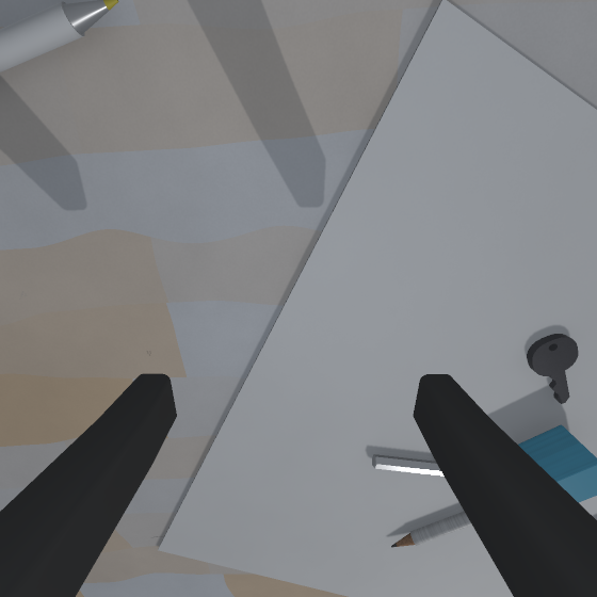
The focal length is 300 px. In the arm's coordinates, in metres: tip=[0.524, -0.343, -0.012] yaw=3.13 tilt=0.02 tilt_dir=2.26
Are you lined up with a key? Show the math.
Key: pixel (553, 361)
Going straight down, the gripper lands at: (294, 328)
Error right in the picture ≈ 0.122 m
Error up in the picture ≈ -0.016 m
Picture right, in the arm's axes = (cos(yaw), sin(yaw)) = (cos(3.13), sin(3.13)) = (-1.000, 0.012)
Picture up, in the arm's axes = (-sin(yaw), cos(yaw)) = (-0.012, -1.000)
Move = error right × picture right + error up × picture up = 0.122 × (-1.000, 0.012) + (-0.016) × (-0.012, -1.000) = (-0.122, 0.017) m
Goal = tip + move = (0.524, -0.343) + (-0.122, 0.017) = (0.402, -0.326) m
Distance to move = √((-0.122)² + 0.017²) = 0.123 m
Lined up (within 0.02 m)? 0.123 ≥ 0.02, so no
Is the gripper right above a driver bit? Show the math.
Driver bit: pixel (405, 465)
Going straight down, the gripper lands at: (294, 328)
Error right in the picture ≈ 0.062 m
Error up in the picture ≈ -0.081 m
Picture right, in the arm's axes = (cos(yaw), sin(yaw)) = (cos(3.13), sin(3.13)) = (-1.000, 0.012)
Picture up, in the arm's axes = (-sin(yaw), cos(yaw)) = (-0.012, -1.000)
Move = error right × picture right + error up × picture up = 0.062 × (-1.000, 0.012) + (-0.081) × (-0.012, -1.000) = (-0.061, 0.082) m
Goal = tip + move = (0.524, -0.343) + (-0.061, 0.082) = (0.463, -0.261) m
Distance to move = √((-0.061)² + 0.082²) = 0.102 m
Lined up (within 0.02 m)? 0.102 ≥ 0.02, so no
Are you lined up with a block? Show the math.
Block: pixel (565, 462)
Going straight down, the gripper lands at: (294, 328)
Error right in the picture ≈ 0.134 m
Error up in the picture ≈ -0.064 m
Picture right, in the arm's axes = (cos(yaw), sin(yaw)) = (cos(3.13), sin(3.13)) = (-1.000, 0.012)
Picture up, in the arm's axes = (-sin(yaw), cos(yaw)) = (-0.012, -1.000)
Move = error right × picture right + error up × picture up = 0.134 × (-1.000, 0.012) + (-0.064) × (-0.012, -1.000) = (-0.133, 0.066) m
Goal = tip + move = (0.524, -0.343) + (-0.133, 0.066) = (0.391, -0.277) m
Distance to move = √((-0.133)² + 0.066²) = 0.148 m
Lined up (within 0.02 m)? 0.148 ≥ 0.02, so no
